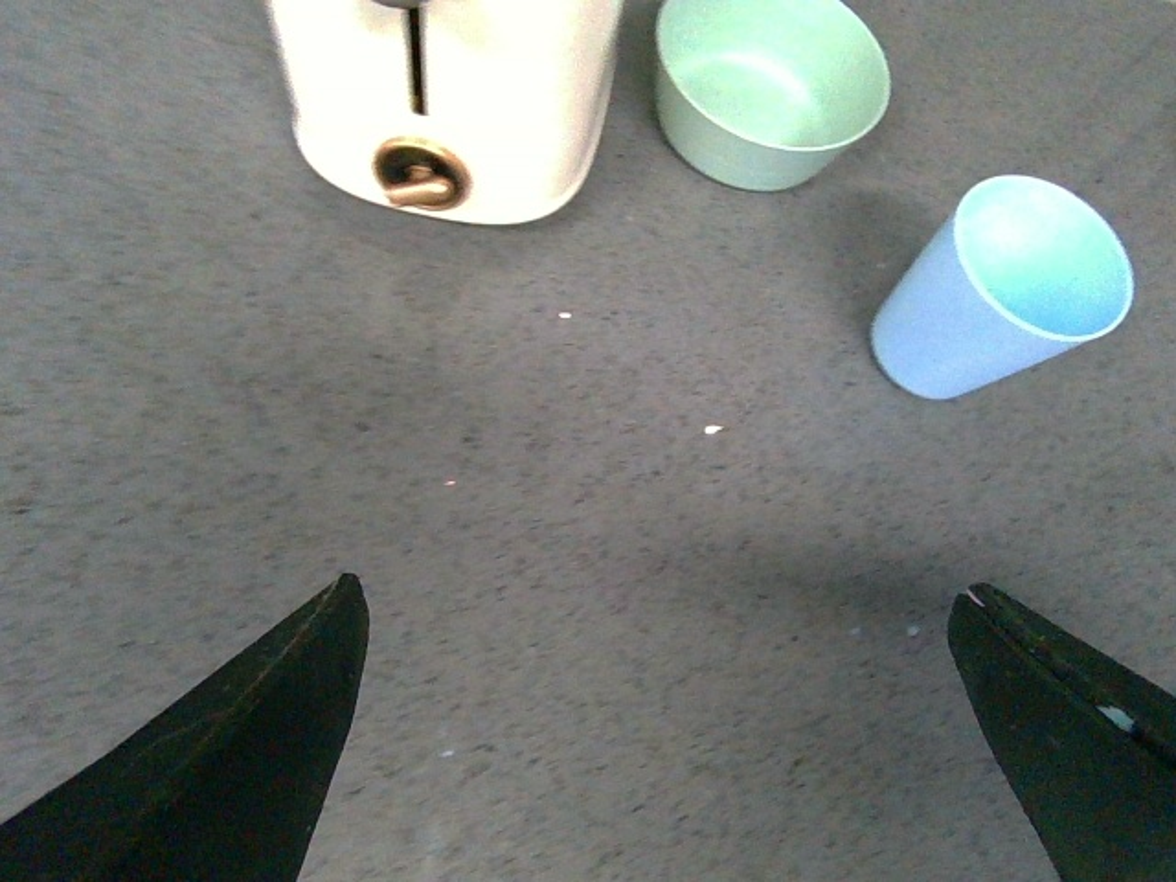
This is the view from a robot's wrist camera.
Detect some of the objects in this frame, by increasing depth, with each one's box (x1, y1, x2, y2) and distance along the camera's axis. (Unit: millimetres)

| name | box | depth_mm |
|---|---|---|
| cream toaster | [266, 0, 623, 224] | 262 |
| blue plastic cup | [871, 176, 1134, 399] | 325 |
| green bowl | [656, 0, 891, 191] | 396 |

